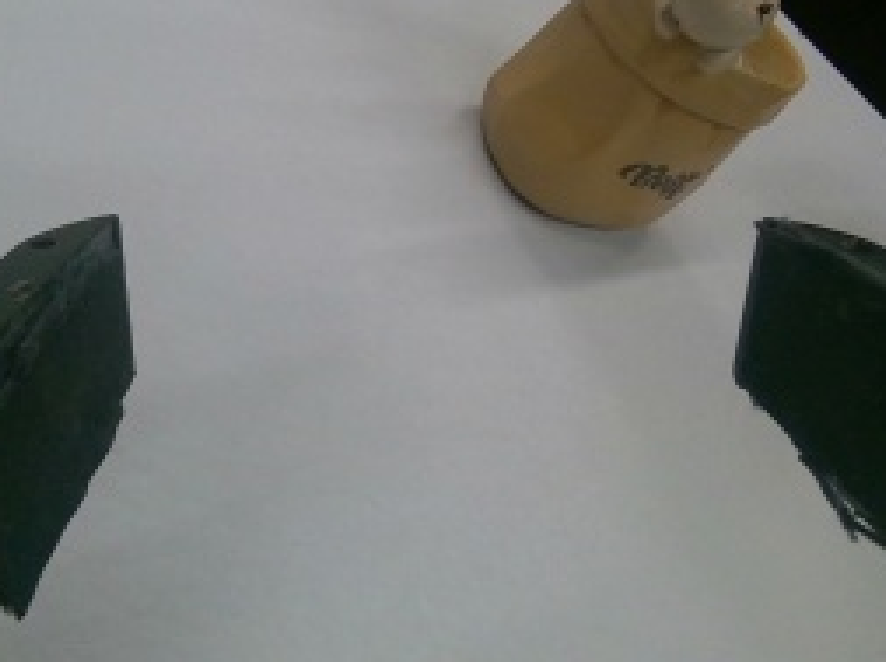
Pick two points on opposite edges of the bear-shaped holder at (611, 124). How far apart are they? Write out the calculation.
True span ≈ 7.3 cm
Edges: (559, 15), (709, 171)
Span in pixels = √((709 - 559)² + (171 - 15)²) = 216 px
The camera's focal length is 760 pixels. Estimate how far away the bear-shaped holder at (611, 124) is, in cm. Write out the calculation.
Depth = focal length · true span / span in pixels = 760 · 7.3 / 216 = 25.7 cm
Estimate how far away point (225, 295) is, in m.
0.190
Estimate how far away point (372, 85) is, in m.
0.276
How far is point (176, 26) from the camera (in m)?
0.247
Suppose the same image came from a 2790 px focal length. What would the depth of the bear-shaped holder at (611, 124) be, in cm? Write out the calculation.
Depth = focal length · true span / span in pixels = 2790 · 7.3 / 216 = 94.3 cm
